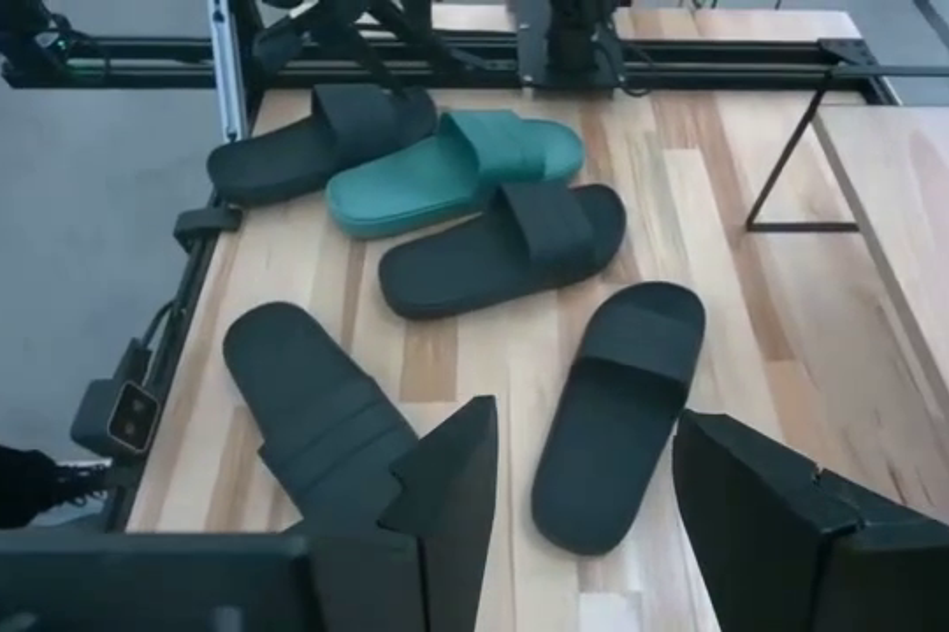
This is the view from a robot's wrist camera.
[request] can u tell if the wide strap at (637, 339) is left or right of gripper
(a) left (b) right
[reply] (b) right
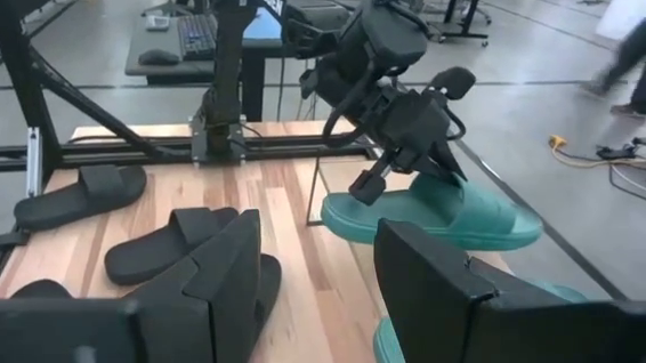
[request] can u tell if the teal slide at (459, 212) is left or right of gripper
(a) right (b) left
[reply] (a) right
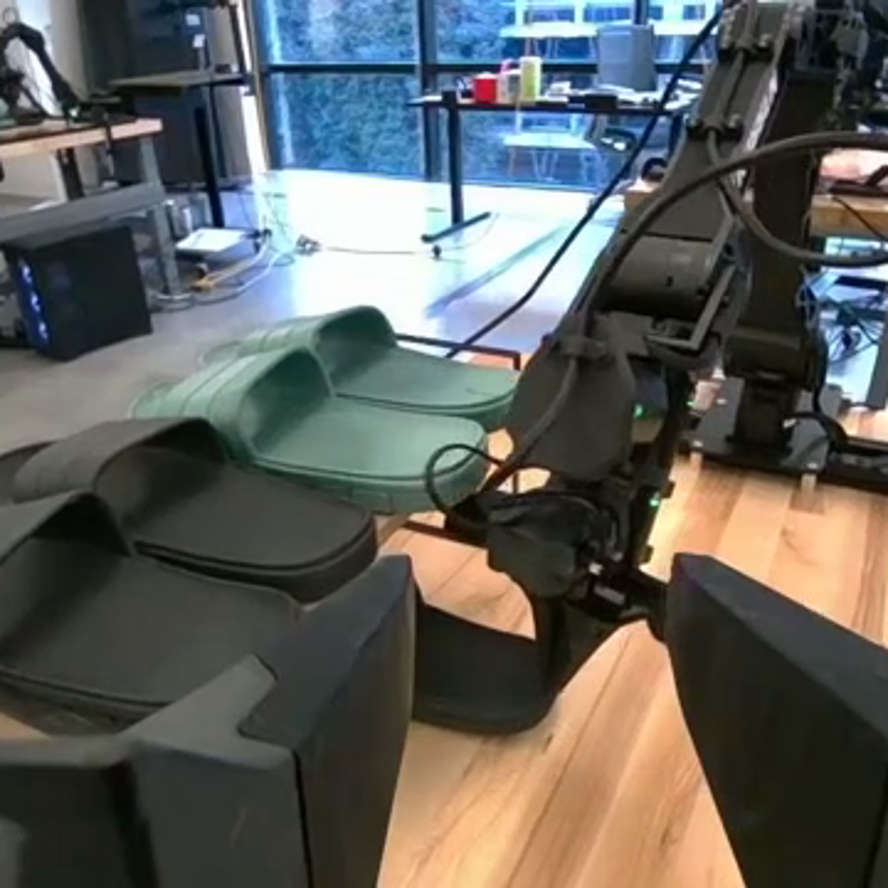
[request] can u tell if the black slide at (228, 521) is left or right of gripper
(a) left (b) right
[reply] (a) left
